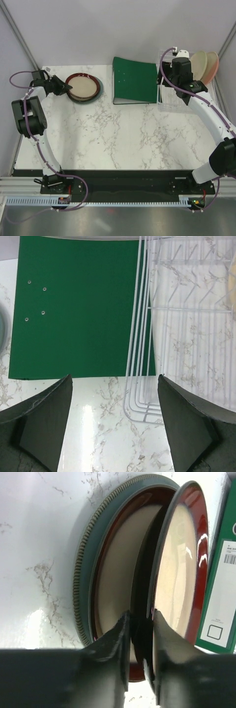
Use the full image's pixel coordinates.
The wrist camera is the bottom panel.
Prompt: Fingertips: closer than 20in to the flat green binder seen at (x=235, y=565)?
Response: Yes.

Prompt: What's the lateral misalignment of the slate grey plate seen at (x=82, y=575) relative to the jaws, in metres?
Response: Left 0.045m.

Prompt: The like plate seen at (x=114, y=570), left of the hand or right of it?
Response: Left.

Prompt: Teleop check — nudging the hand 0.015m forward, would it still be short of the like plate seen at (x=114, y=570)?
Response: Yes.

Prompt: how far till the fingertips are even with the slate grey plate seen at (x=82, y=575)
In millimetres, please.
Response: 21mm.

